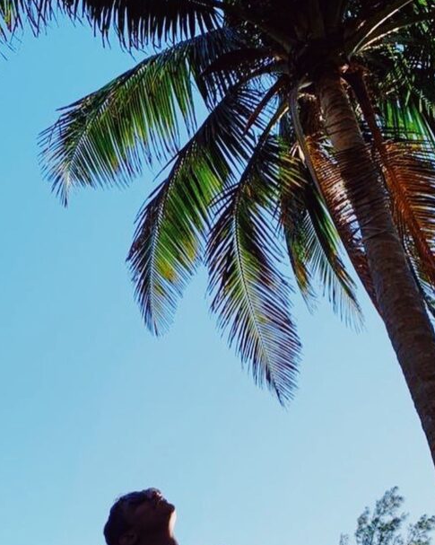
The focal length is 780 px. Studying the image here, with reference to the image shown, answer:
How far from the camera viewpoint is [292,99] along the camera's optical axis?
604 centimetres

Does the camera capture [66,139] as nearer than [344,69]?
No

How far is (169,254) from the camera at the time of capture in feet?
26.9

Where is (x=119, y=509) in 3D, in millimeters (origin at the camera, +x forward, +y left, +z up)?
(2447, 313, -757)

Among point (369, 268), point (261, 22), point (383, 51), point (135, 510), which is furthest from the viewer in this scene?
point (383, 51)

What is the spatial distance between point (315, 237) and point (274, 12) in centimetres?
358

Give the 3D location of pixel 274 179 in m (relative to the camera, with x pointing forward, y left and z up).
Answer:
(8.37, -0.59, 0.97)

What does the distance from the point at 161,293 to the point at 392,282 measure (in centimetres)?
397

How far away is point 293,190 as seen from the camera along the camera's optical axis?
341 inches

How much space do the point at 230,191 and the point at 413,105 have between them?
204 centimetres

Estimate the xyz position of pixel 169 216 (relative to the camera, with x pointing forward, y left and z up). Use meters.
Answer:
(8.03, 0.49, 0.56)

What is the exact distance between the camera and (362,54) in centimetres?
689

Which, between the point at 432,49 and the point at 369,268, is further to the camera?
the point at 432,49

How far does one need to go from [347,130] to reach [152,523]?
4009 mm

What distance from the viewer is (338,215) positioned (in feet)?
22.1

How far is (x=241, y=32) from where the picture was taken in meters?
7.18

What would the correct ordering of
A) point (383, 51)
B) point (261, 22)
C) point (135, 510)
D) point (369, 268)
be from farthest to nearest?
point (383, 51), point (261, 22), point (369, 268), point (135, 510)

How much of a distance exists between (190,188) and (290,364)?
7.12 ft

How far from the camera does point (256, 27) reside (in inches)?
258

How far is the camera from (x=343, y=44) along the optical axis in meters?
6.15

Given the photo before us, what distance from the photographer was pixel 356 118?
20.0ft

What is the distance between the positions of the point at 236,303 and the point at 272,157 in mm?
1590

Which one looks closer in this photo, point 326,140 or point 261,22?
point 261,22
